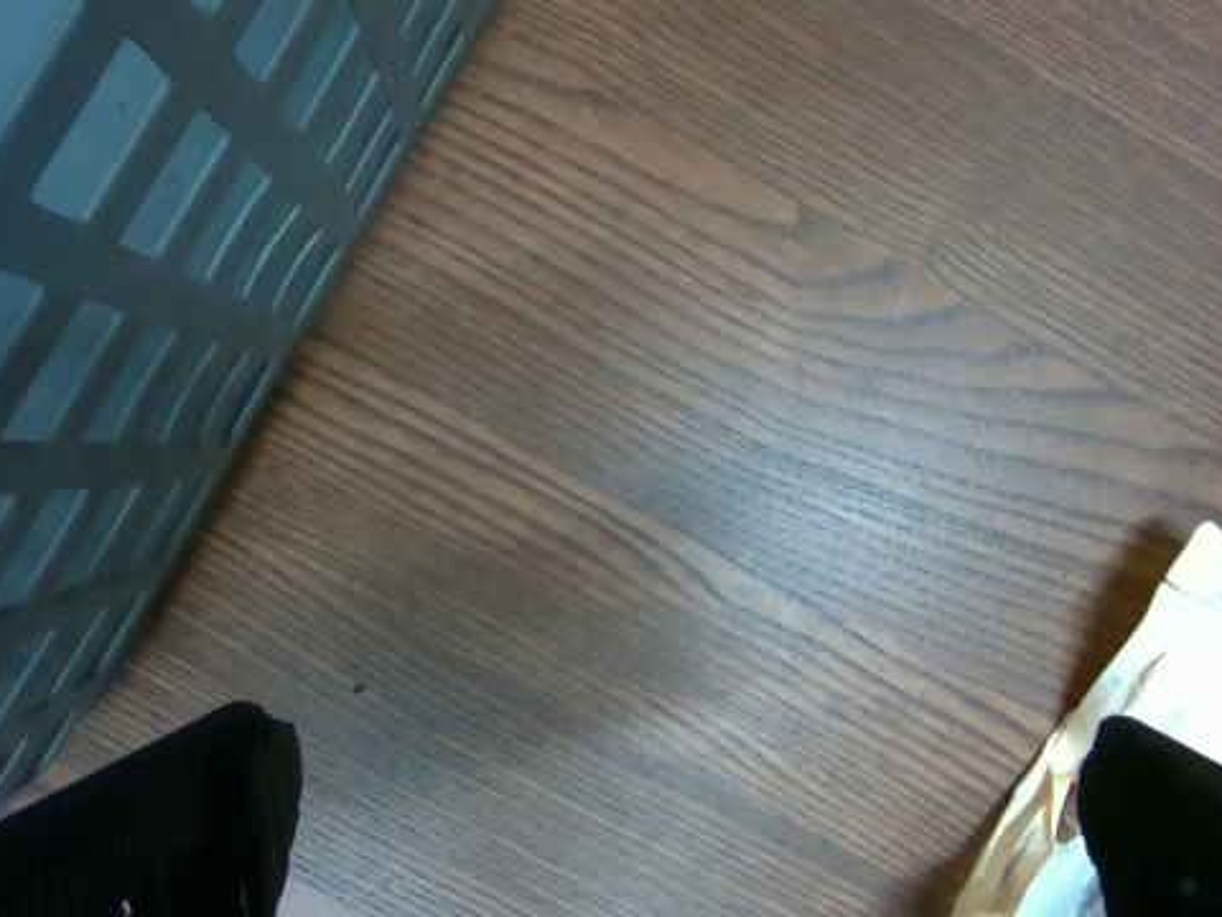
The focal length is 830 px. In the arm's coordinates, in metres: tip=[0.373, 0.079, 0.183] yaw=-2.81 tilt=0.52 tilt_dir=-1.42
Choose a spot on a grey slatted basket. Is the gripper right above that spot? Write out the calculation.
Grey slatted basket: at (87, 245)
Spot straight below the gripper: (622, 586)
Error right in the picture ≈ -0.091 m
Error up in the picture ≈ 0.070 m
Picture right, in the arm's axes = (cos(yaw), sin(yaw)) = (cos(-2.81), sin(-2.81)) = (-0.946, -0.326)
Picture up, in the arm's axes = (-sin(yaw), cos(yaw)) = (0.326, -0.946)
Move = error right × picture right + error up × picture up = -0.091 × (-0.946, -0.326) + 0.070 × (0.326, -0.946) = (0.109, -0.037) m
Goal = tip + move = (0.373, 0.079) + (0.109, -0.037) = (0.482, 0.042) m
Length of the move = √(0.109² + (-0.037)²) = 0.115 m
Lined up (within 0.02 m)? 0.115 ≥ 0.02, so no
